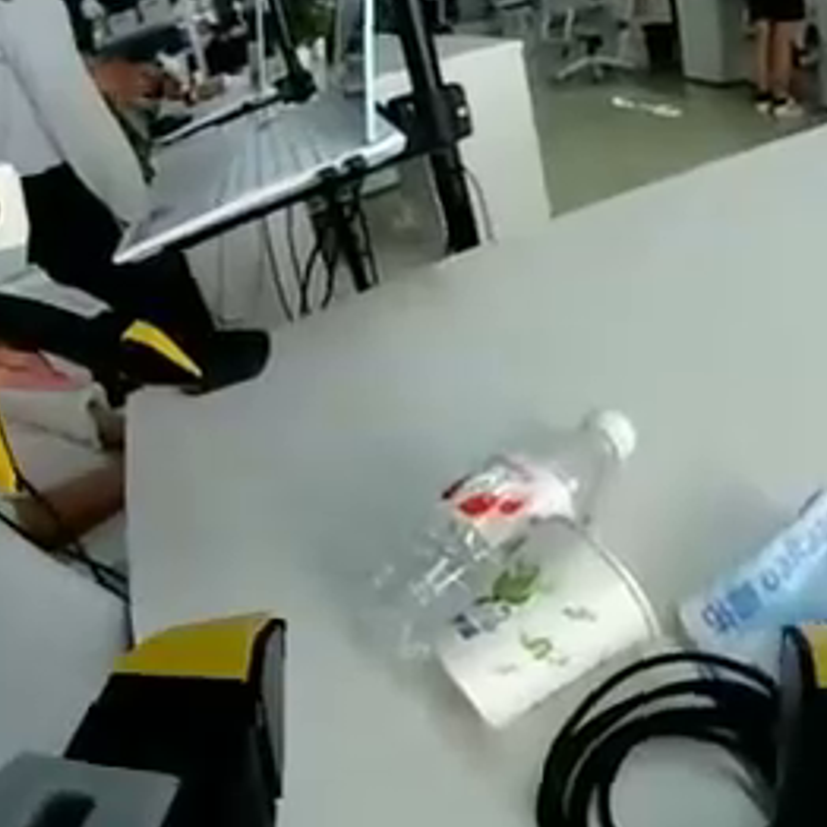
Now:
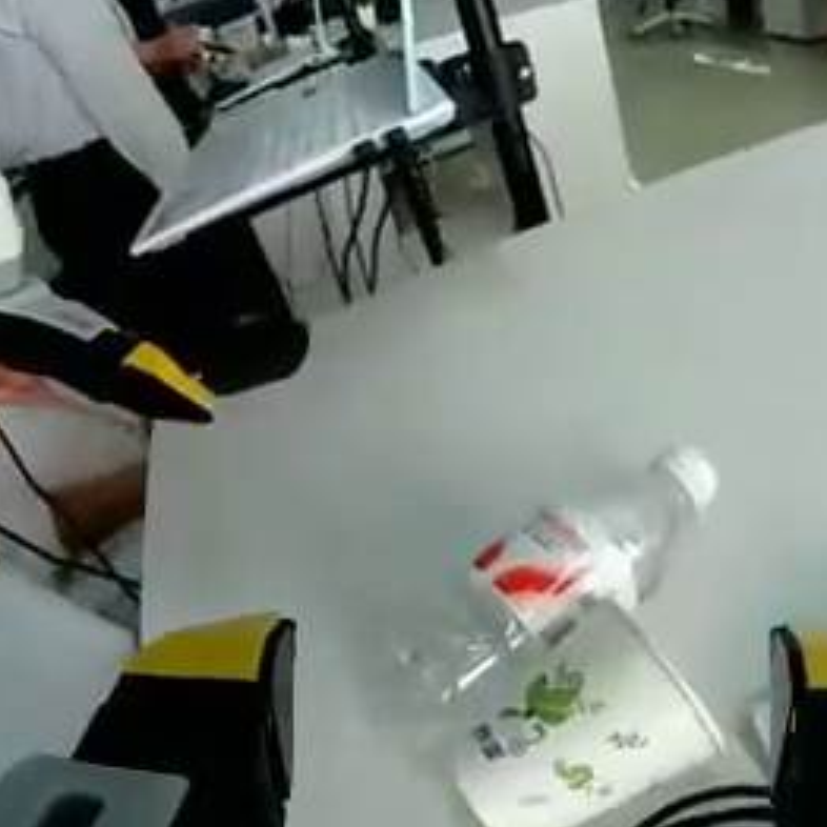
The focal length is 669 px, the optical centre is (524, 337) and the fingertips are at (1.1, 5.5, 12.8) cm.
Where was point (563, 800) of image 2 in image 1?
[529, 668]
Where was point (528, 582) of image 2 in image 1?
[488, 504]
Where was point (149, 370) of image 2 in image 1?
[147, 343]
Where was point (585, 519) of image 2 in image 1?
[531, 460]
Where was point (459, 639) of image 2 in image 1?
[430, 552]
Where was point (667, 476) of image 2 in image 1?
[596, 432]
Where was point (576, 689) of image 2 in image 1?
[533, 576]
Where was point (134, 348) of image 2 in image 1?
[131, 325]
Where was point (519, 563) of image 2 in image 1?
[479, 491]
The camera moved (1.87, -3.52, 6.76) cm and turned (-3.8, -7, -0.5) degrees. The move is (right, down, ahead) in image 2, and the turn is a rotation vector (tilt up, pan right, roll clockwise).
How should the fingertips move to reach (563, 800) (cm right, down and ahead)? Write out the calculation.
Match in image 1: (529, 668)
Lens distortion: too large to triangulate
Depth by eye ≈ 17.8 cm
Right of the camera ≈ 1.2 cm
Down from the camera ≈ 15.0 cm
From the fingertips = (right, down, depth) − fingertips = (1.2, 15.0, 17.8) − (1.1, 5.5, 12.8) = (0.1, 9.5, 5.0) cm
Between the fingers? no
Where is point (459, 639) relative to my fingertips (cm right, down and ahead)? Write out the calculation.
Match in image 1: (430, 552)
Lens distortion: too large to triangulate
Depth by eye ≈ 23.6 cm
Right of the camera ≈ -2.5 cm
Down from the camera ≈ 11.5 cm
From the fingertips = (right, down, depth) − fingertips = (-2.5, 11.5, 23.6) − (1.1, 5.5, 12.8) = (-3.6, 6.0, 10.8) cm
Between the fingers? no
